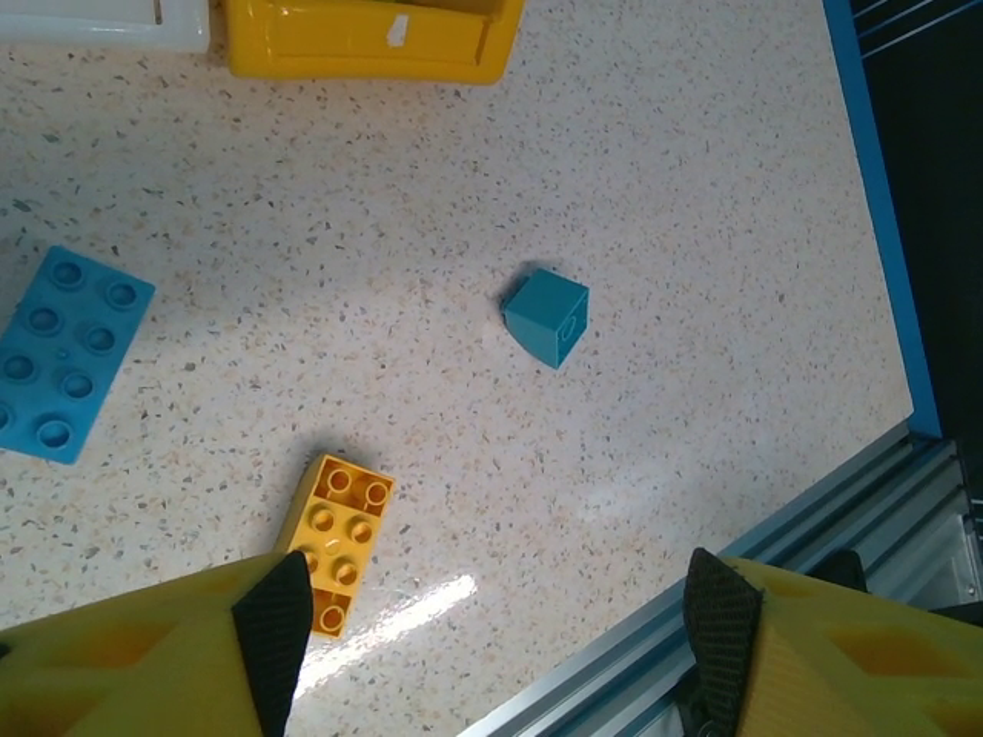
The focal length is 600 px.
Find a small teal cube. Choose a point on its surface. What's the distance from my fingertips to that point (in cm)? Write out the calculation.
Where the fingertips would meet: pixel (499, 587), depth ≈ 9.3 cm
Small teal cube: pixel (544, 317), depth ≈ 28.3 cm
Forward = object depth − fingertip depth = 28.3 − 9.3 = 19.0 cm
Right of the fingertips ≈ 2.4 cm
Down from the fingertips ≈ -5.8 cm
Total distance = √(forward² + right² + down²) = √(19.0² + 2.4² + (-5.8)²) = 20.0 cm
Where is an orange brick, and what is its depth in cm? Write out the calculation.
Location: (338, 538)
Edges: (281, 529), (369, 561)
Span in pixels = √((369 − 281)² + (561 − 529)²) = 94 px
Actual span ≈ 3.6 cm
Depth = focal length × actual span ÷ span in pixels = 600 × 3.6 ÷ 94 = 23.0 cm
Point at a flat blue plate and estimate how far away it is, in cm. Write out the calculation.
Location: (52, 353)
Edges: (14, 450), (102, 263)
Span in pixels = √((102 − 14)² + (450 − 263)²) = 207 px
Actual span ≈ 6.3 cm
Depth = focal length × actual span ÷ span in pixels = 600 × 6.3 ÷ 207 = 18.3 cm
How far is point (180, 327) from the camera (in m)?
0.222
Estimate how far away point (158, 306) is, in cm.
21.9
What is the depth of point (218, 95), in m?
0.236
